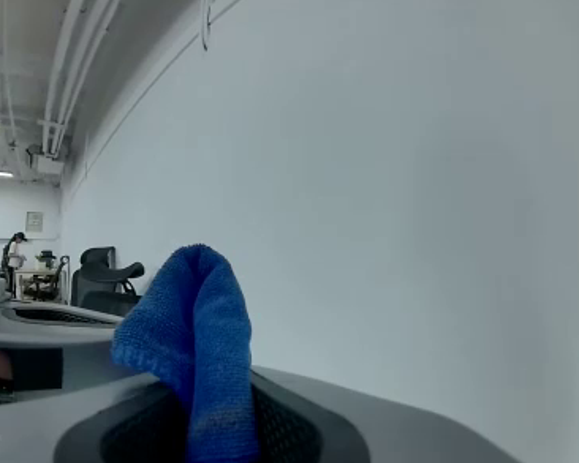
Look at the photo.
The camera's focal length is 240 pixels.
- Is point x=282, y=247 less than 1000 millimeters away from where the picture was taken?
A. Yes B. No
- A.
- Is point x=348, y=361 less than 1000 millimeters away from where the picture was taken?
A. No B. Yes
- B.
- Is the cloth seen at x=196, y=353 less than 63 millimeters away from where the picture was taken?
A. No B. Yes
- A.
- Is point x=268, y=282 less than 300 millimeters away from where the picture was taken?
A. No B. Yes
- A.
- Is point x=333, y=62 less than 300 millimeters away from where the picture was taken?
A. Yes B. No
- B.
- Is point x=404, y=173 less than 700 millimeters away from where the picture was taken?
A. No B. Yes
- B.
